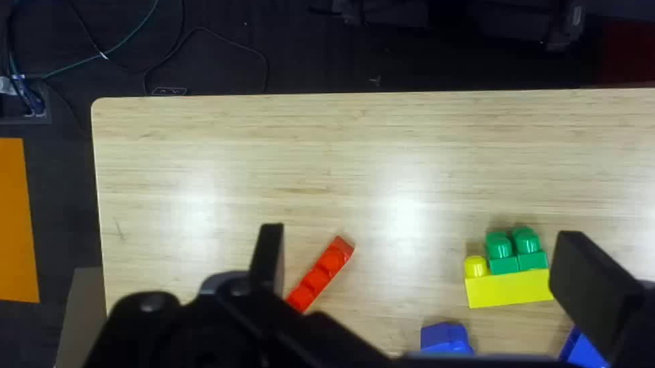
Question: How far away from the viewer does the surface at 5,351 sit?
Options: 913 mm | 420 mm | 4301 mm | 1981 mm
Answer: 1981 mm

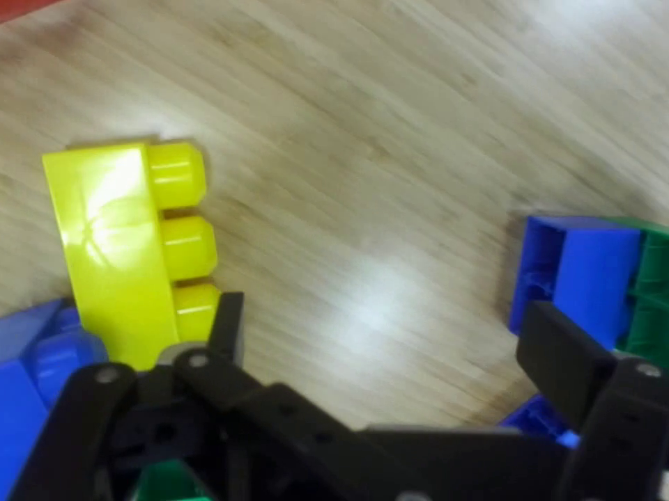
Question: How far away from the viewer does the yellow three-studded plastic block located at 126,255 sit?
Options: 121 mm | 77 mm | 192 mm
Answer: 192 mm

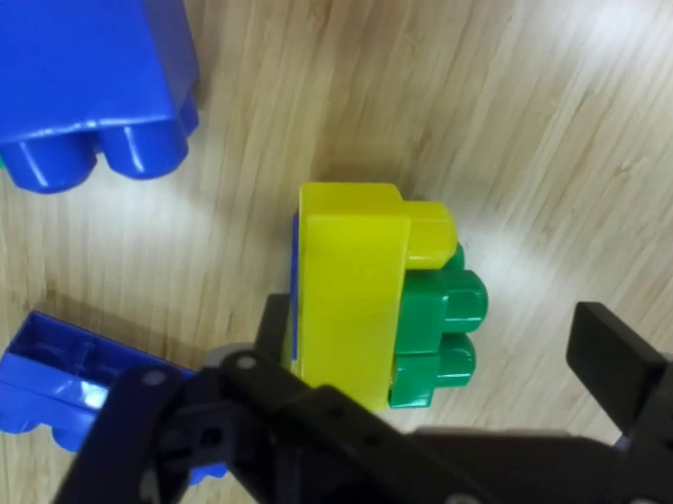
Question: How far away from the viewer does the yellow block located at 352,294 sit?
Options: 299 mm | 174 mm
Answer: 174 mm

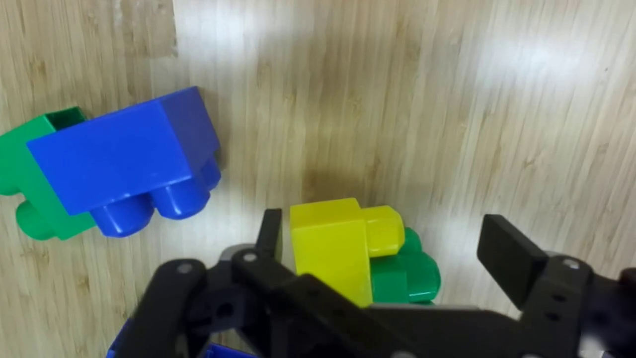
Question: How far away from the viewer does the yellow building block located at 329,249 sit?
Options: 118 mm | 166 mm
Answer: 166 mm

